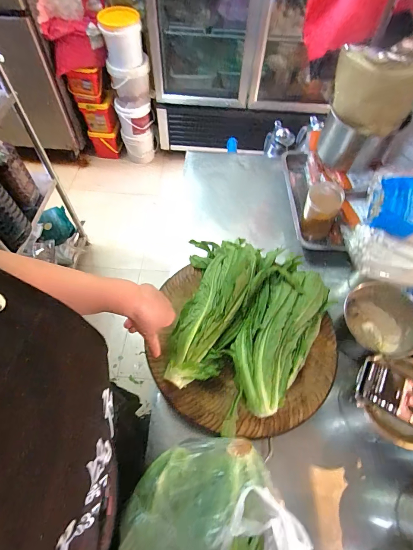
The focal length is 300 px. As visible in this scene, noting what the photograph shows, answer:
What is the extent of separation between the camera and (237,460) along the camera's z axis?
45.4 centimetres

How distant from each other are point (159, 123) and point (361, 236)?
174.1 cm

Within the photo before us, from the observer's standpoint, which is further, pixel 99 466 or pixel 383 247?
pixel 383 247

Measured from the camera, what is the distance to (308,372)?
1.896 feet

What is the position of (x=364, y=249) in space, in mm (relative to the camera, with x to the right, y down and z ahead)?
(312, -49, 592)

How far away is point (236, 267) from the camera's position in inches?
23.73

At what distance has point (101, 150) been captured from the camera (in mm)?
2107

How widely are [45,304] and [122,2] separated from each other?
6.425ft

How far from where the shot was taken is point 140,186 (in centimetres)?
204.1

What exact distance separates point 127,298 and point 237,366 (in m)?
0.23

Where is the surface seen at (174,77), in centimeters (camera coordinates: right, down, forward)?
(-18.8, -116.5, 177.1)

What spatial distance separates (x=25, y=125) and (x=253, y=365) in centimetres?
123.4

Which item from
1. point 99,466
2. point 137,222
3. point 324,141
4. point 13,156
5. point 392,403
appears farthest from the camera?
point 137,222

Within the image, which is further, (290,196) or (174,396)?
(290,196)

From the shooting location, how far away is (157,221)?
2.02 m

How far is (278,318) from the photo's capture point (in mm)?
562

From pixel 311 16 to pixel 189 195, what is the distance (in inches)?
47.80

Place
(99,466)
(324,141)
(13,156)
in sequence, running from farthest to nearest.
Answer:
(13,156), (324,141), (99,466)

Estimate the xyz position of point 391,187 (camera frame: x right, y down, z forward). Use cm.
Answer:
(35.2, -16.6, 57.6)

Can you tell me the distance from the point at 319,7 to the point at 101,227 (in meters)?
1.73

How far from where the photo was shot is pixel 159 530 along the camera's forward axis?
0.40m

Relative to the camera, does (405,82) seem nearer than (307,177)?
Yes

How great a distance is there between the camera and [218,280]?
60.4cm
